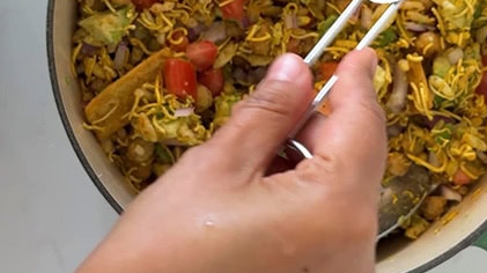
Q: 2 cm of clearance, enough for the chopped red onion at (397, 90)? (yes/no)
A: yes
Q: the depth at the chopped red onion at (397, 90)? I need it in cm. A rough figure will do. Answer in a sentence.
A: The image puts the chopped red onion at (397, 90) at a depth of 70 cm.
